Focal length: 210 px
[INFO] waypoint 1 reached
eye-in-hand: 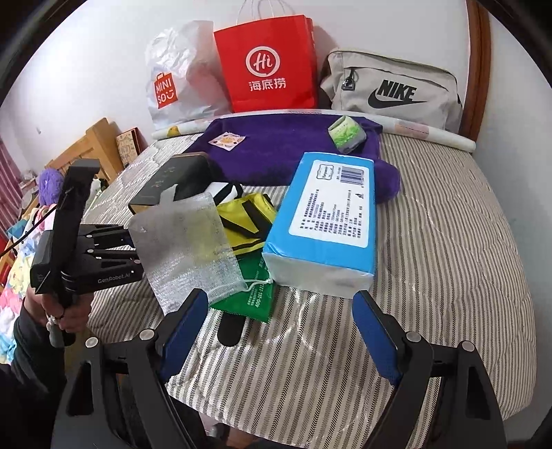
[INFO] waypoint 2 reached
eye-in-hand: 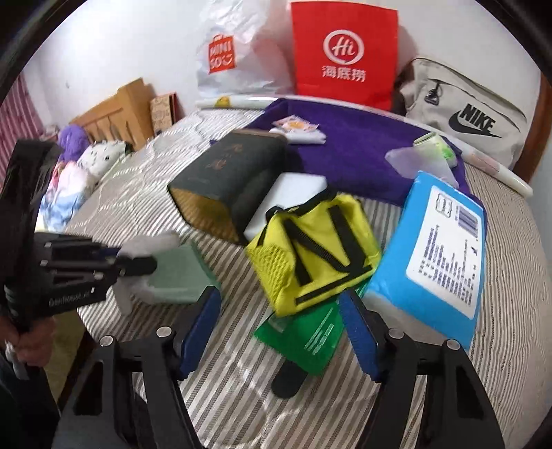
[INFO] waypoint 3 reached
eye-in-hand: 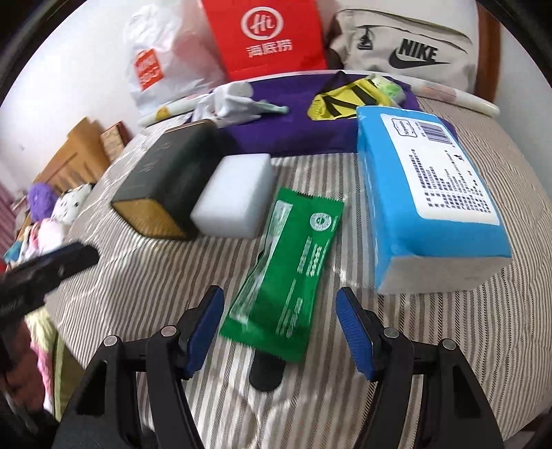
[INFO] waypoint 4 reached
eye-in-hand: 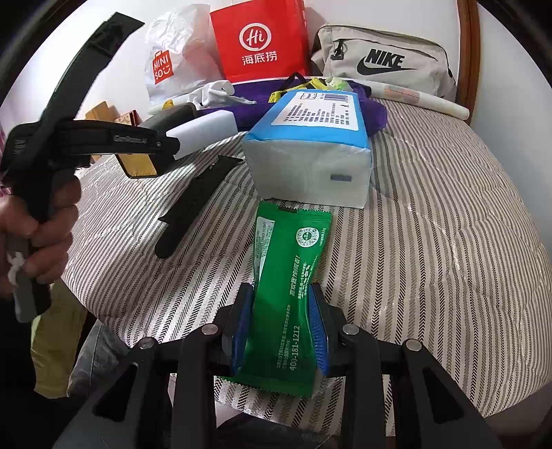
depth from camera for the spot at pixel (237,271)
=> 14.1 centimeters.
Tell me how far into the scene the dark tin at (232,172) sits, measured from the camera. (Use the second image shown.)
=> 17.7 centimeters.
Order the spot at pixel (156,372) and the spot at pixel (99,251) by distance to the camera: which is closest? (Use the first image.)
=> The spot at pixel (156,372).
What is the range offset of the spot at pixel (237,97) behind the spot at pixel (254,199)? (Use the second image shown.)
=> 22.6 centimeters.
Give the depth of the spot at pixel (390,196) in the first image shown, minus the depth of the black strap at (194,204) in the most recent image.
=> 6.0 centimeters.
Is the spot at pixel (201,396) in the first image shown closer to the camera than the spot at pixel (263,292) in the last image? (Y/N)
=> N.
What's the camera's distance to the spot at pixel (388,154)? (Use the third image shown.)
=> 11.6 centimeters.
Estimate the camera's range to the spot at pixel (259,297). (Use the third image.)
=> 13.4 centimeters.
